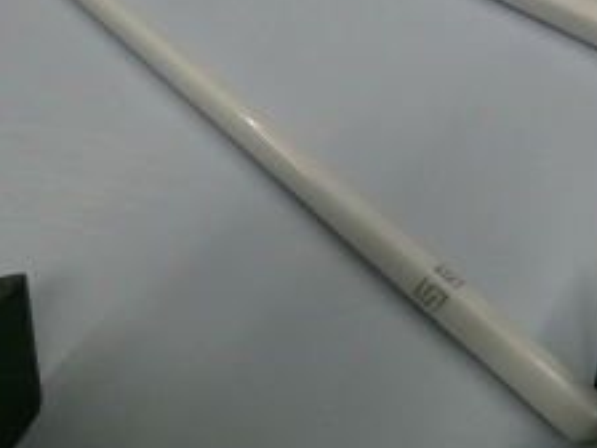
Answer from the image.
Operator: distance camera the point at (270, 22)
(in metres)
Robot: 0.137 meters
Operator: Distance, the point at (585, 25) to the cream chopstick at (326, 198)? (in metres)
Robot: 0.074 meters
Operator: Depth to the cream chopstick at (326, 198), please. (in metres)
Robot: 0.112 meters
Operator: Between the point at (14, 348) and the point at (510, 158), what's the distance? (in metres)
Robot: 0.098 meters
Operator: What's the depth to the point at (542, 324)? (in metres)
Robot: 0.105 meters
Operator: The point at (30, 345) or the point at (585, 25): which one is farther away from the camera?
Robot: the point at (585, 25)
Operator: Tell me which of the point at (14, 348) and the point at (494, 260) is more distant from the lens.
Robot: the point at (494, 260)
